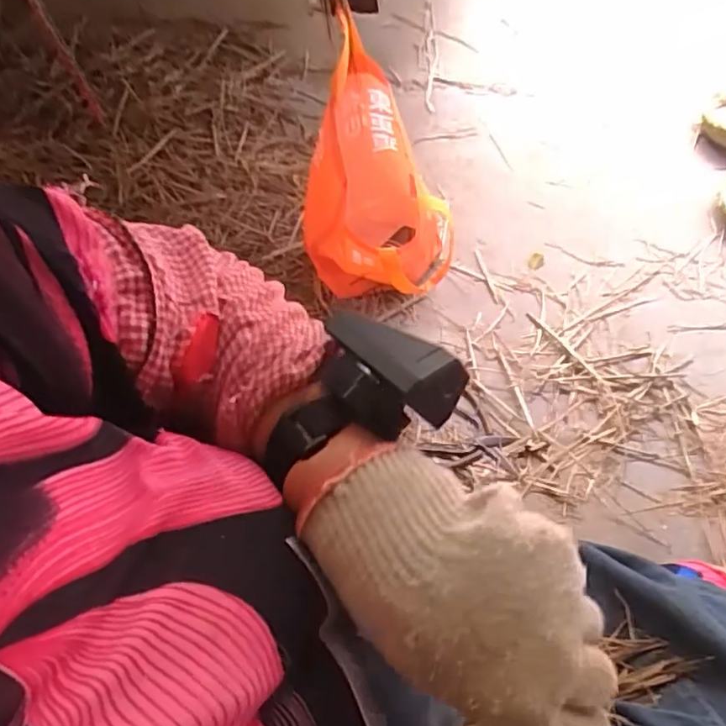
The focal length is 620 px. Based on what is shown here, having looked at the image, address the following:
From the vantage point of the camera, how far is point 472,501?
0.244 meters

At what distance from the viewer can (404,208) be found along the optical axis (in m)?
1.203

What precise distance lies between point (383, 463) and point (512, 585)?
73 mm

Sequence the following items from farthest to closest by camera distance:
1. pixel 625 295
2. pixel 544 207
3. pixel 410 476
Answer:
pixel 544 207 → pixel 625 295 → pixel 410 476

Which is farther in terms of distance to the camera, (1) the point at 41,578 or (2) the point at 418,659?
(2) the point at 418,659

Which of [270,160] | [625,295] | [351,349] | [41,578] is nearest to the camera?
[41,578]

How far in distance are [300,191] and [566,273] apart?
546 mm

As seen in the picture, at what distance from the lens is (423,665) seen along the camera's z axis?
0.703 ft

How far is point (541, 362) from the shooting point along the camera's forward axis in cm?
99.0

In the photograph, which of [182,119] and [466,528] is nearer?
[466,528]

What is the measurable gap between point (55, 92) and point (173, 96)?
240 millimetres

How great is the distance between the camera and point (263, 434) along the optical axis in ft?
0.938

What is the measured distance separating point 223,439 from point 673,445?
2.647 ft

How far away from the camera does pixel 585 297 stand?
1063 millimetres

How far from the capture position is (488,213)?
1241 millimetres

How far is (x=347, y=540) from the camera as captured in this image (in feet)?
0.776

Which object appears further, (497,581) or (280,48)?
(280,48)

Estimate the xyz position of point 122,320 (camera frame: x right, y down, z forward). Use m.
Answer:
(-0.100, -0.016, 0.279)

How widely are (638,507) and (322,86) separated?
1212 millimetres

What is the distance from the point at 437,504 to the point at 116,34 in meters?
1.769

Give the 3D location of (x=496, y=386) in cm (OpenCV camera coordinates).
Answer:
(21.4, 3.8, 96.8)

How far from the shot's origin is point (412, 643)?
215 millimetres

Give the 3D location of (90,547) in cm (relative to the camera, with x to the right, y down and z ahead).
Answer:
(-8.5, 5.9, 20.0)
